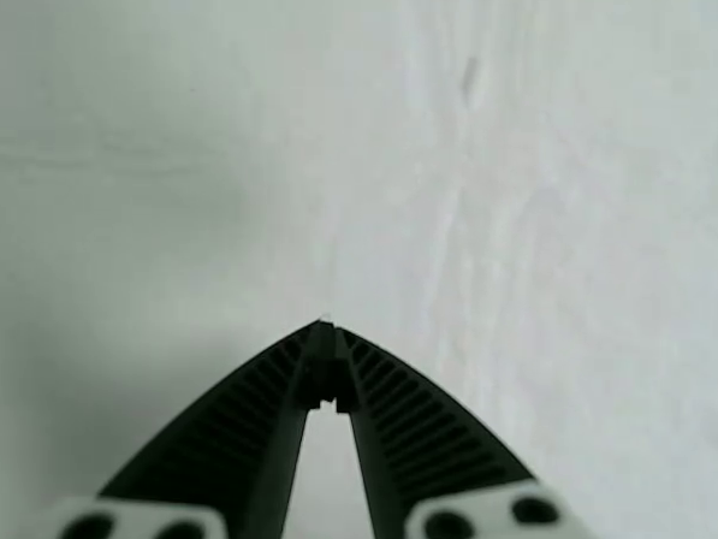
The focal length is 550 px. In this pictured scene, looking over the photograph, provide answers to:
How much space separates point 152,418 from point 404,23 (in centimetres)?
15.8

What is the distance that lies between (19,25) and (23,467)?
15.9 cm

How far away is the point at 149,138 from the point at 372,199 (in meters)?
0.071

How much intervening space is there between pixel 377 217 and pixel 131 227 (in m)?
0.080

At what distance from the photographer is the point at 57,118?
16.7 centimetres

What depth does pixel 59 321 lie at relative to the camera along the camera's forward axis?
19.0 centimetres

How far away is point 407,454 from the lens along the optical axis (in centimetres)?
9.1

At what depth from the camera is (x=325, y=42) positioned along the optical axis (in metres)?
0.155

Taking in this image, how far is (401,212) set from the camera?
0.169 meters

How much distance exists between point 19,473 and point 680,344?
24.1cm

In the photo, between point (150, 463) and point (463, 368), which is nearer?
point (150, 463)

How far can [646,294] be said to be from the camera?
6.76 inches

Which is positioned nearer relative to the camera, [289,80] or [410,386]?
[410,386]

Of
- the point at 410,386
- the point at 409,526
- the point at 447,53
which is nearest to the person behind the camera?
the point at 409,526

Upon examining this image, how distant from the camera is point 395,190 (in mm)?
167

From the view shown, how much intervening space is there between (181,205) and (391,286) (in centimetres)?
7.2

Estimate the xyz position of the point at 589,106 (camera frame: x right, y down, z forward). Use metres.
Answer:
(0.066, -0.046, 0.156)

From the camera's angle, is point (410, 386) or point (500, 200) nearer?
point (410, 386)

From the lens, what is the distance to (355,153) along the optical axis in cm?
16.4

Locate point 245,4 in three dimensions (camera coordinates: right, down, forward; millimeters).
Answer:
(-32, -75, 154)

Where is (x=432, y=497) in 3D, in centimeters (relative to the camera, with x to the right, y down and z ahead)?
(1.1, 3.4, 8.3)

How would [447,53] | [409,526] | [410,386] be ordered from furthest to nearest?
[447,53] → [410,386] → [409,526]

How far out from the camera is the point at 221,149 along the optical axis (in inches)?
6.57
